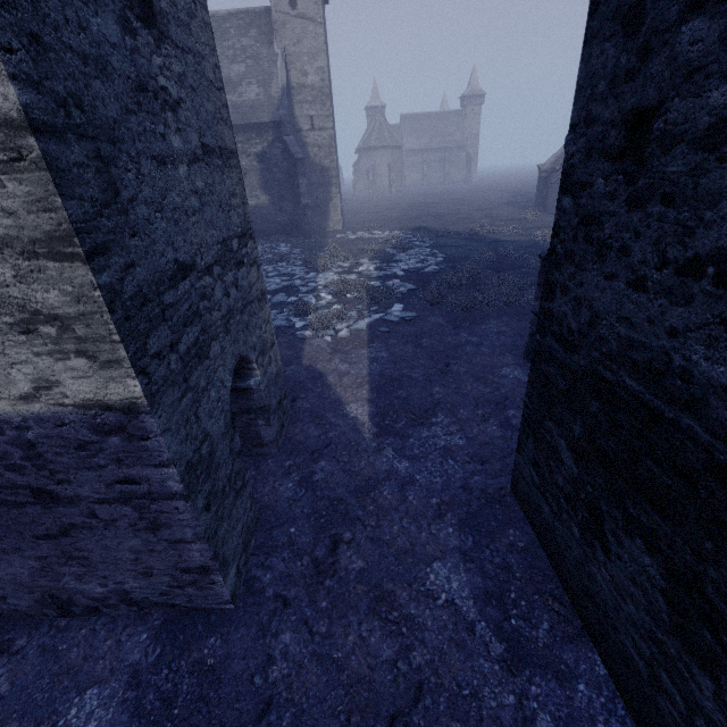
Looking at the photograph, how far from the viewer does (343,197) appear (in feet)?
209

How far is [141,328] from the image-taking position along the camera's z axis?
2482 mm

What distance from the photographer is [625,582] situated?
8.81 ft

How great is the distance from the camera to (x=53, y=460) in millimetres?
2729

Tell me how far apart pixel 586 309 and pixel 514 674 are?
3.10 metres

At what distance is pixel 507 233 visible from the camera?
824 inches

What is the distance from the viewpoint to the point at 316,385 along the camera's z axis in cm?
750

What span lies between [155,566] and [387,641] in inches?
88.8

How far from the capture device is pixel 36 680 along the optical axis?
10.7 ft

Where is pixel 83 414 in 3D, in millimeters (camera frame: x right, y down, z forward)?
(-1948, 352, 2529)

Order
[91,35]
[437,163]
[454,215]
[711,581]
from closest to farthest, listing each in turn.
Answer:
[711,581] → [91,35] → [454,215] → [437,163]

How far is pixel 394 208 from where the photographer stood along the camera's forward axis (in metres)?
39.3

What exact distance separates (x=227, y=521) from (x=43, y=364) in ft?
7.16

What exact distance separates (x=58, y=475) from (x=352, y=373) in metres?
5.52

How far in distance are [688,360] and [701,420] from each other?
33 centimetres

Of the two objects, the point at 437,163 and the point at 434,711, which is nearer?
the point at 434,711

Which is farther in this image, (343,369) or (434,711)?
(343,369)

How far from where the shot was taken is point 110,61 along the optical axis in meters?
2.35

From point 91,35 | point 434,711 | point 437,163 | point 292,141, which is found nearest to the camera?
point 91,35

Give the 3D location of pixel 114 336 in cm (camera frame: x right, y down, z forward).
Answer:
(-155, -17, 226)

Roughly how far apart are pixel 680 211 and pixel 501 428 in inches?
172

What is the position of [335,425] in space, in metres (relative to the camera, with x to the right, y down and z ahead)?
(-0.48, 1.07, 6.27)

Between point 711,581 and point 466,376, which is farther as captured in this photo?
point 466,376
